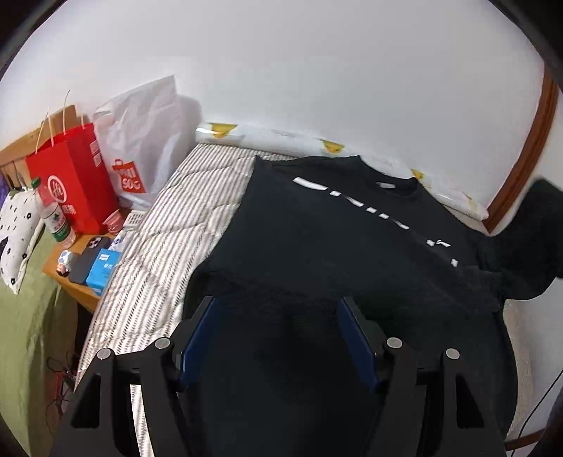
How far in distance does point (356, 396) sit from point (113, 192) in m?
0.641

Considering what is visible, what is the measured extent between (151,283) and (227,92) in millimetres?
418

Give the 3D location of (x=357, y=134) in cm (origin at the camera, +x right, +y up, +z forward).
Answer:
(18.3, 25.7, 44.4)

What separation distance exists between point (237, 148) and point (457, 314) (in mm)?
511

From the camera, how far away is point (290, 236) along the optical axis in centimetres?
26.9

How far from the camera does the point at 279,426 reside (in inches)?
5.48

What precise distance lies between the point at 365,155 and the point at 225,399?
51.5 cm

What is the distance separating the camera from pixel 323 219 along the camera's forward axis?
0.304 m

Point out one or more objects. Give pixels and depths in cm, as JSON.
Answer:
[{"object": "black T-shirt", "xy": [338, 239], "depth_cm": 28.3}, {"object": "striped mattress", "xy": [197, 211], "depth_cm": 29.8}]

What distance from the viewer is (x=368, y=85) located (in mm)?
356

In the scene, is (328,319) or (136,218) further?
(136,218)

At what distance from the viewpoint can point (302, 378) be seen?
0.172m

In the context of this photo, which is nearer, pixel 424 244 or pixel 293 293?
pixel 293 293

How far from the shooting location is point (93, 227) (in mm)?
398

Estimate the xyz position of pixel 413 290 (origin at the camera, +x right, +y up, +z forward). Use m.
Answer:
(0.176, -0.063, 0.245)

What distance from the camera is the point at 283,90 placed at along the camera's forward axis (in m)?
0.385

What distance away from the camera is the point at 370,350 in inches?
2.78

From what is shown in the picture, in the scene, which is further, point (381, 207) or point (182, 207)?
point (381, 207)
